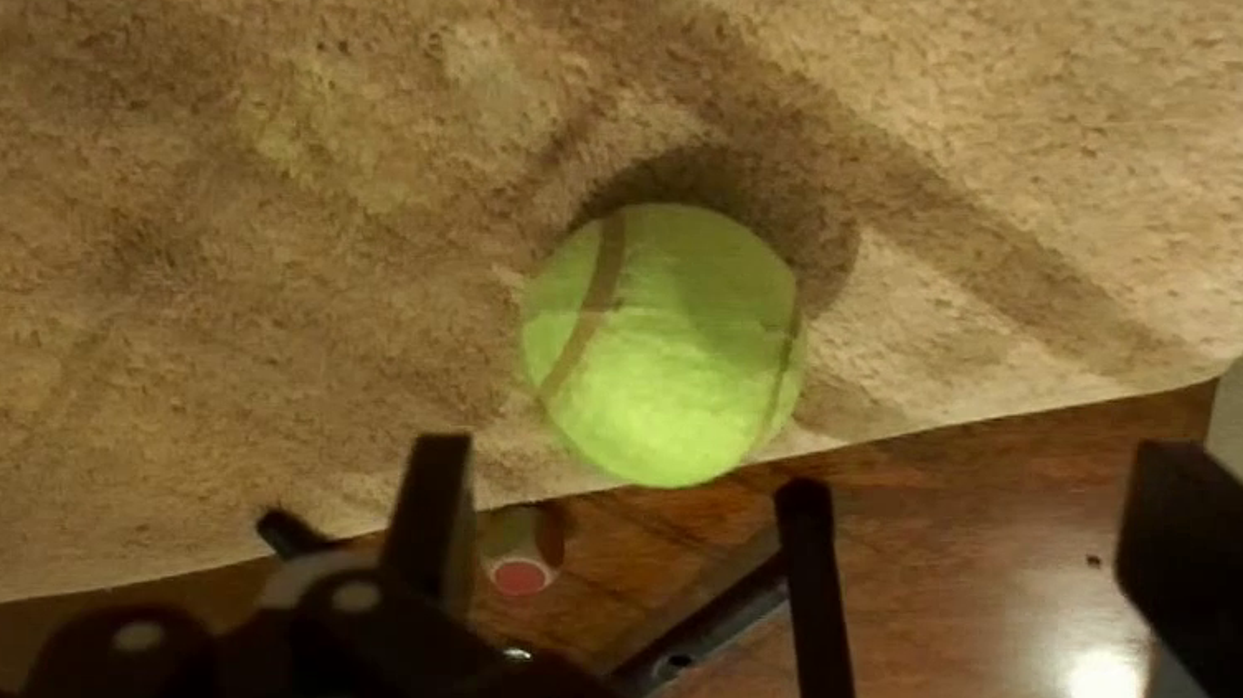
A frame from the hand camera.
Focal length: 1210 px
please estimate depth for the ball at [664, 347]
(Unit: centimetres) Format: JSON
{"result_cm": 24.2}
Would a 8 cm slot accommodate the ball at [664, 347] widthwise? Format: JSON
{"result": true}
